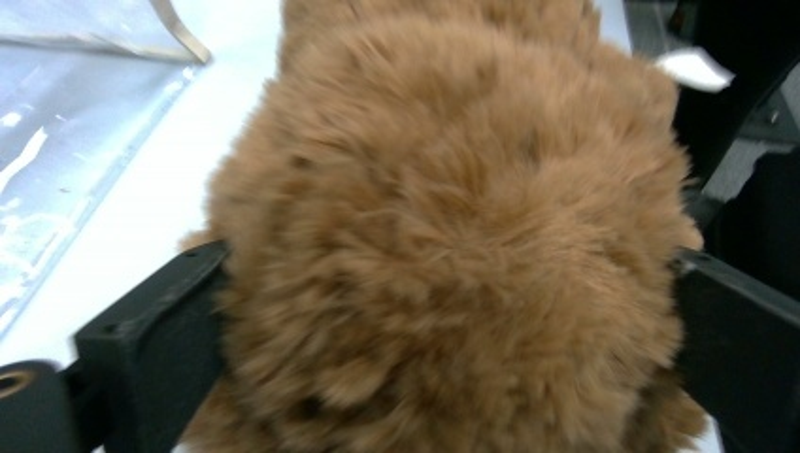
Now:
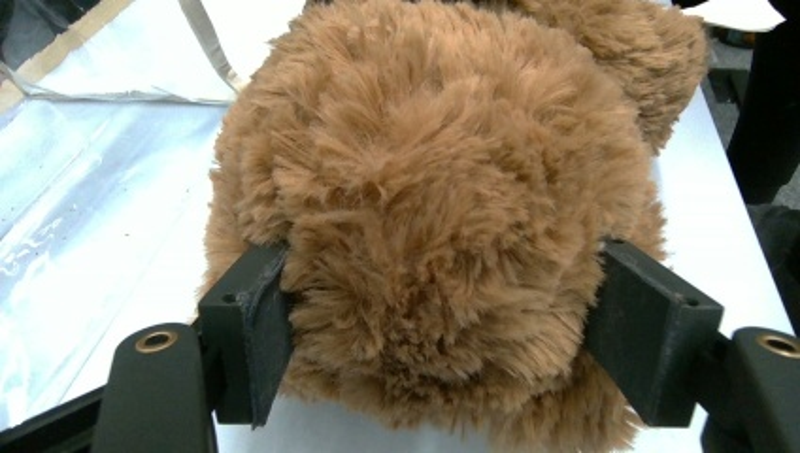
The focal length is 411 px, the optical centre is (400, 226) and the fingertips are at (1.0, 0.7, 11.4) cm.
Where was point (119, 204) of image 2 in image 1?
[54, 158]
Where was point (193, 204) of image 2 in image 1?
[137, 162]
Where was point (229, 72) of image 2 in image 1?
[177, 25]
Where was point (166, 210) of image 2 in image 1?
[108, 167]
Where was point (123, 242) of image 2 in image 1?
[59, 197]
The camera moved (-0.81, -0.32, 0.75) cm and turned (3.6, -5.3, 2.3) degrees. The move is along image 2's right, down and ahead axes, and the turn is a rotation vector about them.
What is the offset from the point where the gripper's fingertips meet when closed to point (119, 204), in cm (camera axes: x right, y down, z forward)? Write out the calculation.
Same point in image 1: (54, 158)
Lens distortion: small
With the camera's turn undone = (54, 158) rotated by (-3.6, 5.3, -2.3) degrees = (115, 200)
Shift in x = 115 - 119 = -4 px, too small to triangulate
Depth: about 24.9 cm
Right of the camera: about -17.2 cm
Down from the camera: about -1.3 cm
From the fingertips = (right, down, depth) - fingertips = (-17.2, -1.3, 24.9) - (1.0, 0.7, 11.4) = (-18.2, -2.0, 13.5) cm
If I closed now, would that point be between the fingertips? no
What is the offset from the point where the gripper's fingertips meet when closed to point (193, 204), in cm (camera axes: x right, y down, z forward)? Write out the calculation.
Same point in image 1: (137, 162)
Lens distortion: small
With the camera's turn undone = (137, 162) rotated by (-3.6, 5.3, -2.3) degrees = (188, 200)
Shift in x = 188 - 193 = -5 px, too small to triangulate
Depth: about 24.3 cm
Right of the camera = (x - centre x) * depth / focal length = (193 - 400) * 24.3 / 411 = -12.2 cm
Down from the camera = (y - centre y) * depth / focal length = (204 - 226) * 24.3 / 411 = -1.3 cm
From the fingertips = (right, down, depth) - fingertips = (-12.2, -1.3, 24.3) - (1.0, 0.7, 11.4) = (-13.2, -2.0, 12.9) cm
If I closed now, would that point be between the fingertips? no
